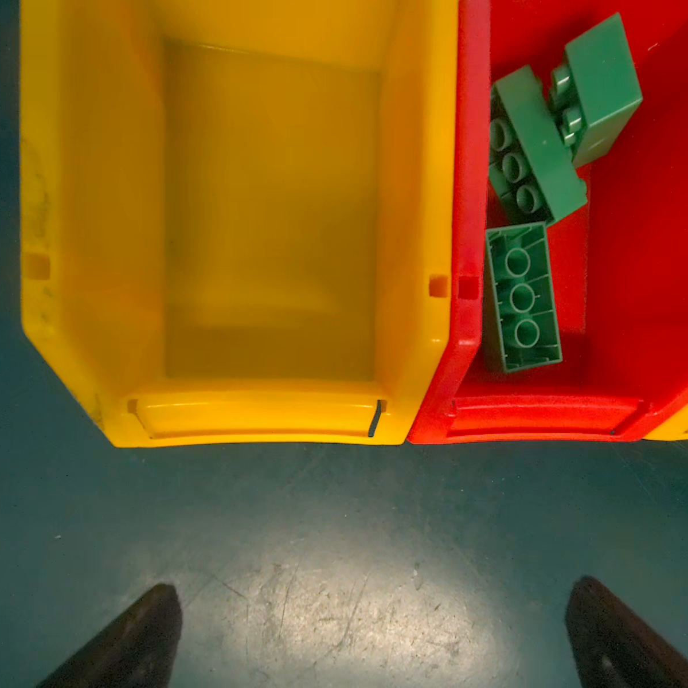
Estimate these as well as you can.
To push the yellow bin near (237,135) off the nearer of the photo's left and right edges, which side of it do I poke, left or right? Right
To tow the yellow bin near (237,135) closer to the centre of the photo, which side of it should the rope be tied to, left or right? Right
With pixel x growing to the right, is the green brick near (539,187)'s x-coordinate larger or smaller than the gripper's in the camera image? Larger
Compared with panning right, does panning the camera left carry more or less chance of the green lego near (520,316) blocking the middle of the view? Less
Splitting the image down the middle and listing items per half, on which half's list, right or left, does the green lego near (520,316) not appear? Left
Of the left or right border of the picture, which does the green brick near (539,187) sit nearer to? Right
